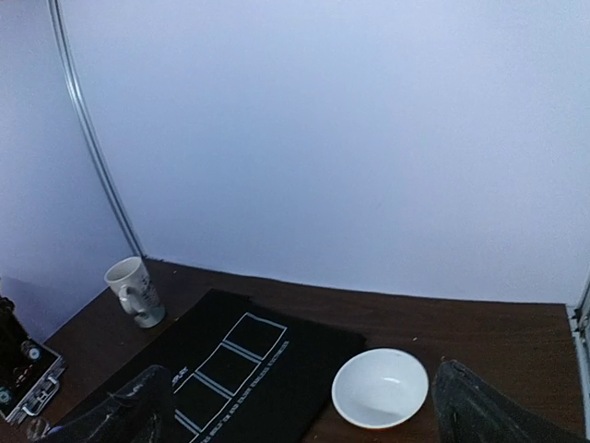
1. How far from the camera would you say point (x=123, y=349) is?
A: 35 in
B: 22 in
B
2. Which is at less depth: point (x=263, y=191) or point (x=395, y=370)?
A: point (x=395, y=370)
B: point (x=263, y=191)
A
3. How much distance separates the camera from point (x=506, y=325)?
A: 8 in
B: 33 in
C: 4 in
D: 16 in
D
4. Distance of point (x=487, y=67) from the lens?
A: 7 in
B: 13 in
B
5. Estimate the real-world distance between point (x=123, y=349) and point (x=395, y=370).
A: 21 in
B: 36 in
A
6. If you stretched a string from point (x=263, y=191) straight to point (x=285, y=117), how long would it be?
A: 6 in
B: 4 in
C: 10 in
A
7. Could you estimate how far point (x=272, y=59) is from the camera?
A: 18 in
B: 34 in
A
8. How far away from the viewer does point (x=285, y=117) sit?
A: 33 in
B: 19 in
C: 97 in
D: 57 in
B
